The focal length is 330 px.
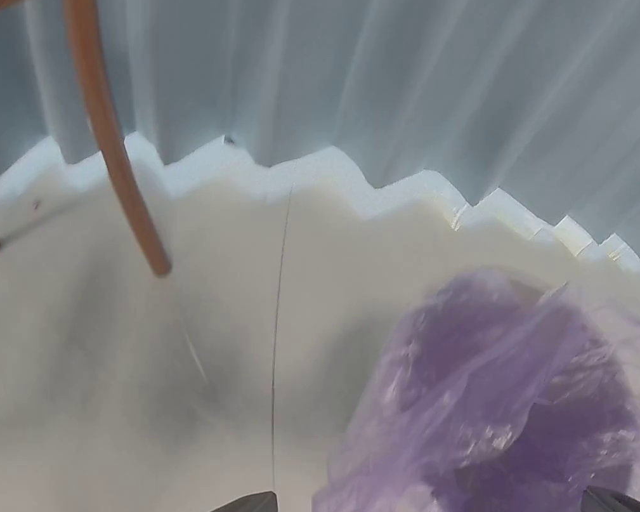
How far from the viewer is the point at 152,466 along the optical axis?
1.049 ft

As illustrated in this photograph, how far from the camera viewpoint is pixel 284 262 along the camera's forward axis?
0.516 meters

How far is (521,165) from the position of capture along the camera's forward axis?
60.4 centimetres

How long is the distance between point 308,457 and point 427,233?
1.447 feet

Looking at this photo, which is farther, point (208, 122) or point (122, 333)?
point (208, 122)

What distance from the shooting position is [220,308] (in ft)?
1.498

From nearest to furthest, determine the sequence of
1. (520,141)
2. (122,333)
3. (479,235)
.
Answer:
(122,333)
(520,141)
(479,235)

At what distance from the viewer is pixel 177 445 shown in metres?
0.338

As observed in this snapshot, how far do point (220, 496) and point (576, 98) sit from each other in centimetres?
80.8

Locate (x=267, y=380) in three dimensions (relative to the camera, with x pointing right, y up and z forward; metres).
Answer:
(-0.070, -0.150, 0.397)

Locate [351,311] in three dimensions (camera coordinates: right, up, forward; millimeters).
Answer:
(44, -80, 473)

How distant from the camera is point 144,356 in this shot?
15.87 inches

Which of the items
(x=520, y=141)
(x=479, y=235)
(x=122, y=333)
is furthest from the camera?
(x=479, y=235)

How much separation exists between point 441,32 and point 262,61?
9.86 inches

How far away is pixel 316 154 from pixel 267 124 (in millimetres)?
165

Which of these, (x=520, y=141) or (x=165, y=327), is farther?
(x=520, y=141)

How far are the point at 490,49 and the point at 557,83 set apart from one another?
12.1cm

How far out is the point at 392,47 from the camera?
446mm

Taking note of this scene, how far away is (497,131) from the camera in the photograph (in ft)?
1.763

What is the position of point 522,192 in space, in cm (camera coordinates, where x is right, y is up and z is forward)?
(43.6, 16.2, 64.8)

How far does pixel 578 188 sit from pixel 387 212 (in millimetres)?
431

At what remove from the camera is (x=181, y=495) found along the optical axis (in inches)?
11.89

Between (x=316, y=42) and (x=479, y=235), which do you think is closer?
(x=316, y=42)
